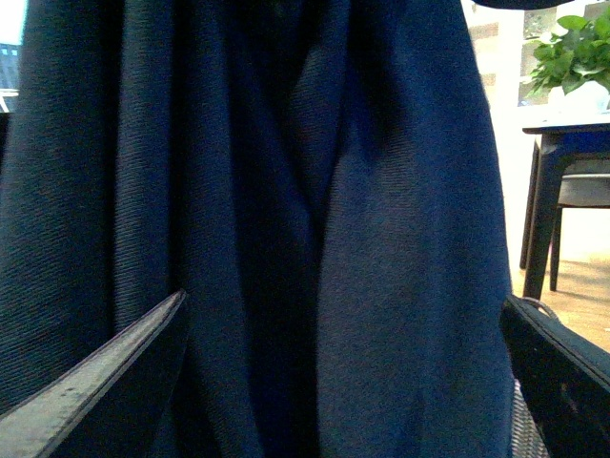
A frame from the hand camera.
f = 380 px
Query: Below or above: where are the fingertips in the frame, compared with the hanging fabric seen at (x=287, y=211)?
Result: below
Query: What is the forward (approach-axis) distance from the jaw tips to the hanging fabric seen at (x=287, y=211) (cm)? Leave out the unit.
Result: 3.5
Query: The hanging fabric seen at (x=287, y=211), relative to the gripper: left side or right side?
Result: left
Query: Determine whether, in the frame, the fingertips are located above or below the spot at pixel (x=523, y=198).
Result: below
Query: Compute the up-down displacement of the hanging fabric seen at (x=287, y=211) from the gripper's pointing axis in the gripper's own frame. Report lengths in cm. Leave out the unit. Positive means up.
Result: 1.0
